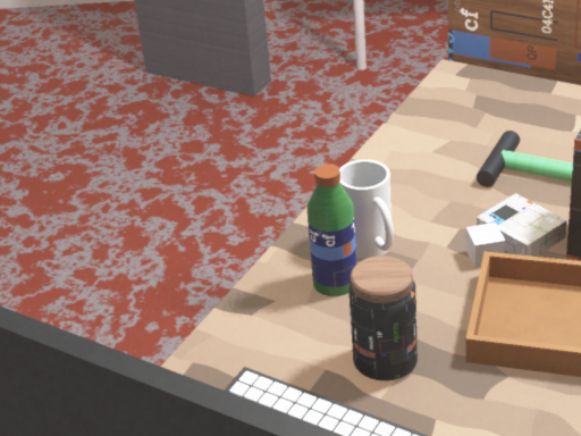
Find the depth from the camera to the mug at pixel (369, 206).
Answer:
Approx. 1.46m.
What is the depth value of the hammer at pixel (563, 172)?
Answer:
Approx. 1.60m.
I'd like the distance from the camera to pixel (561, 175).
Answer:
Approx. 1.60m.
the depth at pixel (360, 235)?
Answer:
Approx. 1.49m.
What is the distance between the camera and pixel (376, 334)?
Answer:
Approx. 1.28m.
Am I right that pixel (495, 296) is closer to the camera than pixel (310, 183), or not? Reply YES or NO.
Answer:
YES.
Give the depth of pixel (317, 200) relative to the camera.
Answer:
Approx. 1.39m.
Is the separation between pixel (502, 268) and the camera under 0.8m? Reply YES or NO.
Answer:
NO.
